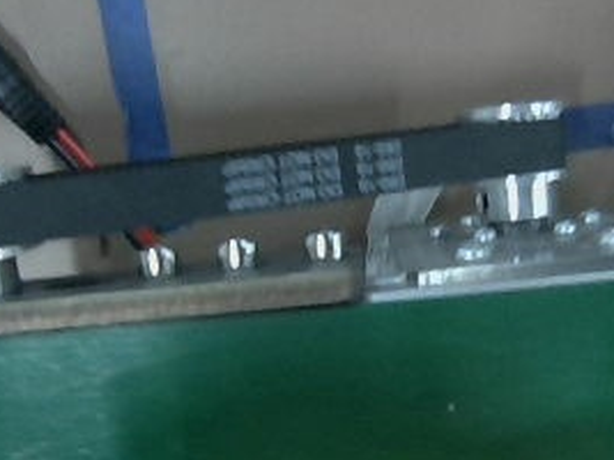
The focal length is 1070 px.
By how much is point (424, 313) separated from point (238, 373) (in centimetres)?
3.3

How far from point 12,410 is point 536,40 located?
0.460ft

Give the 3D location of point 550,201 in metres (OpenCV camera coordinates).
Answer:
(0.048, -0.006, 0.210)

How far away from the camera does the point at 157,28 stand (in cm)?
24.6

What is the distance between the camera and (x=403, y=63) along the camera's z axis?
0.25m

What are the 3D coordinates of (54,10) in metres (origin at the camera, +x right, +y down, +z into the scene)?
(-0.056, -0.049, 0.246)

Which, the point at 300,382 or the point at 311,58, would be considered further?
the point at 311,58

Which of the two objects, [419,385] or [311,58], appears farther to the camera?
[311,58]

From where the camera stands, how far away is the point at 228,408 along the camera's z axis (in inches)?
7.18

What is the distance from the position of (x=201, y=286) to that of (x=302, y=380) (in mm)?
24

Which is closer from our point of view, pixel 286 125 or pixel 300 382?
pixel 300 382

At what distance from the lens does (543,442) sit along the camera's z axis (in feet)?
0.60

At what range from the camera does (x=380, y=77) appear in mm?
246

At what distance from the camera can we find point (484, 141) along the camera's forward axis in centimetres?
20.2

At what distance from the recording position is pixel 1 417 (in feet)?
0.60

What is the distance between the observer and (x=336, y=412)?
0.599ft

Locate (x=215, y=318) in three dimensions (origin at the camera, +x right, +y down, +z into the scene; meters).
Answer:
(-0.016, 0.015, 0.180)

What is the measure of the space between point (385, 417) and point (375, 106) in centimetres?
8.8

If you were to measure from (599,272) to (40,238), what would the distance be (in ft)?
0.31

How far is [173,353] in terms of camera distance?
181 millimetres

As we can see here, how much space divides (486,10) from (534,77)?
0.02 m
